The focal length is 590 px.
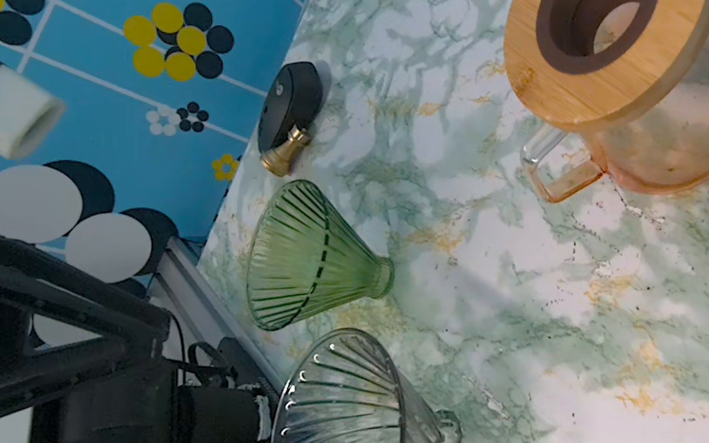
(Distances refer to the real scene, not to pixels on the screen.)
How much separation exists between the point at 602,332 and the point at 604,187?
0.08m

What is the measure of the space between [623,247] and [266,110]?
0.41 metres

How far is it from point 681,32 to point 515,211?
18.4 cm

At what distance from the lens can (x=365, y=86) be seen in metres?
0.55

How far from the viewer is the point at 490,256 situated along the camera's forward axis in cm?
37.6

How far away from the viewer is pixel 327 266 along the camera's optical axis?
0.39 m

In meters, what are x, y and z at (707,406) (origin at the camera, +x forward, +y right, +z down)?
(0.239, 0.164, 0.083)

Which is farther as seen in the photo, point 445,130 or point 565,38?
point 445,130

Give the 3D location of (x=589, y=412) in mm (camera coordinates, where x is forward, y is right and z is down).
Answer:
(289, 124, 97)

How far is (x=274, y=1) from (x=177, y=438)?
0.48 m

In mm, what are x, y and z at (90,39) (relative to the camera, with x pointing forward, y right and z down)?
(692, -240, -165)

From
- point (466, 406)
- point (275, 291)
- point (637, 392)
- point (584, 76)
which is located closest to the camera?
point (584, 76)

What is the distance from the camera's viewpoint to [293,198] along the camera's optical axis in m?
0.43

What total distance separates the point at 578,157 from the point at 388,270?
6.90 inches

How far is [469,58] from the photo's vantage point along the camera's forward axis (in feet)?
1.46

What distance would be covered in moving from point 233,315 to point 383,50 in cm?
28.0

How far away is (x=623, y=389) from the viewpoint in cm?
27.6

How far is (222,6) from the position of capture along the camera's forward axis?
0.73 metres

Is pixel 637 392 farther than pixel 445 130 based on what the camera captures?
No

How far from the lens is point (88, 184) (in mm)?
735

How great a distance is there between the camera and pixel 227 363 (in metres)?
0.58

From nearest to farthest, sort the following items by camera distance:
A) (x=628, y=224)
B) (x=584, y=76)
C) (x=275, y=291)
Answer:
(x=584, y=76) < (x=628, y=224) < (x=275, y=291)

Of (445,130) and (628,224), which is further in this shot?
(445,130)
